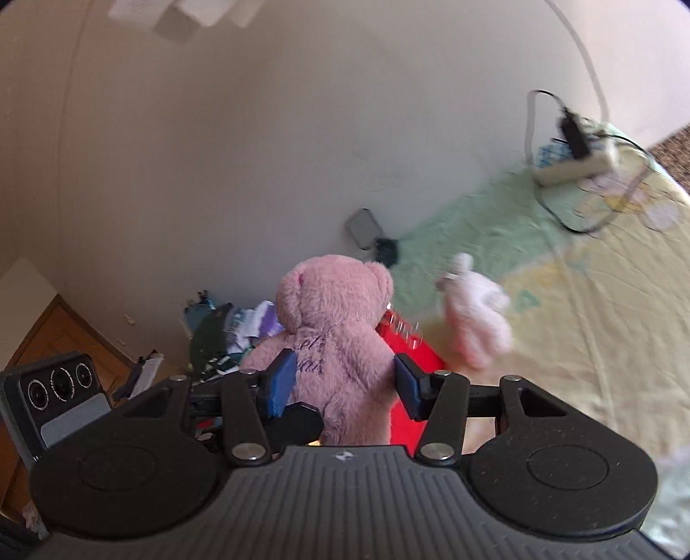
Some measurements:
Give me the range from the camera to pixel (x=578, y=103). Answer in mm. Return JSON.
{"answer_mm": 446}
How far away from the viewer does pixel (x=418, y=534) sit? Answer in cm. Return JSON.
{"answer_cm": 3.7}
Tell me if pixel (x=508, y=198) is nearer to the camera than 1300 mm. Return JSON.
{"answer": true}
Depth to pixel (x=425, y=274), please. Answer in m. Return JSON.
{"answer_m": 0.602}
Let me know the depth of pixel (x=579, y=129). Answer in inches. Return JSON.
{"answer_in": 13.8}
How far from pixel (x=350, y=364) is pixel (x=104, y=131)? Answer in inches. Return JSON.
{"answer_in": 45.1}
